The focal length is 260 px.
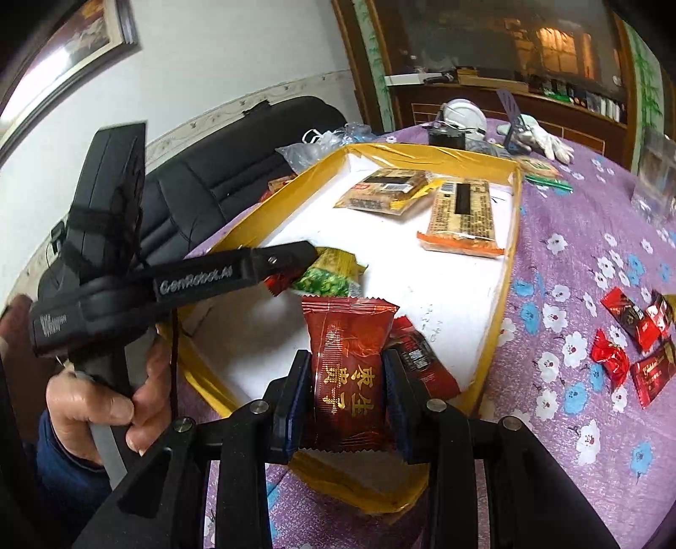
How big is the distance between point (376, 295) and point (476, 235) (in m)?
0.09

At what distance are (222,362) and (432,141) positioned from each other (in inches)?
14.53

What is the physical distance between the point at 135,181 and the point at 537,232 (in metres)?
0.32

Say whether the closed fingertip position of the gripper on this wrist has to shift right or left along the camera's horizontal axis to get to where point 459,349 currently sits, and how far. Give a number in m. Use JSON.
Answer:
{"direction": "right", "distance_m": 0.068}

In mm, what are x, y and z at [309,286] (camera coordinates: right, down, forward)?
(-23, -3, 170)

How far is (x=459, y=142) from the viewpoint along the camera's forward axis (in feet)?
0.96

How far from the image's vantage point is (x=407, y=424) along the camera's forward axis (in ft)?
0.24

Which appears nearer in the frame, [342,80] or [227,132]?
[227,132]

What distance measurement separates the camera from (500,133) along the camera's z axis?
1.352 ft

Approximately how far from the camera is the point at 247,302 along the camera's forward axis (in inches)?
8.43

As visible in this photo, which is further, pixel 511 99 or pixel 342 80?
pixel 342 80

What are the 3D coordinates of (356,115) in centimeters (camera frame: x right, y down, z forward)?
(8.2, -122.5, 152.8)

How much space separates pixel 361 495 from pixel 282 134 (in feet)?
4.32

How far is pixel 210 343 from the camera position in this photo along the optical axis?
193 millimetres

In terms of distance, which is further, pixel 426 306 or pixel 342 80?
pixel 342 80

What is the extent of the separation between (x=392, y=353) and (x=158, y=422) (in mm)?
133

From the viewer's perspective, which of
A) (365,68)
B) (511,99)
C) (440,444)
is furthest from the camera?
(365,68)

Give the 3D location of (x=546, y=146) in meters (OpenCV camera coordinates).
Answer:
(0.357, -0.256, 0.301)

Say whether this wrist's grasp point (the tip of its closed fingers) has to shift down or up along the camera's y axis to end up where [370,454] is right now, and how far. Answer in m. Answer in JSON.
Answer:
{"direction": "down", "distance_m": 0.048}

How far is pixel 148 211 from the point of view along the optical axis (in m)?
0.78

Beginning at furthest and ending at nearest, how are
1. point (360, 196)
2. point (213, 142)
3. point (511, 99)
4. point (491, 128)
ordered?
point (213, 142), point (491, 128), point (511, 99), point (360, 196)

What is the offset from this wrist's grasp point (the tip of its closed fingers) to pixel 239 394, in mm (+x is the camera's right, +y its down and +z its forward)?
(-71, 33, 25)

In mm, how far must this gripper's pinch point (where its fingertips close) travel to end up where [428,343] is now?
47

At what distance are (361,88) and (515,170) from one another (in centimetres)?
149.6

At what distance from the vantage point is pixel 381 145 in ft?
0.96

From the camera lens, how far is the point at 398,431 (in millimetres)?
78

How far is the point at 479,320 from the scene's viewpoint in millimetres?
152
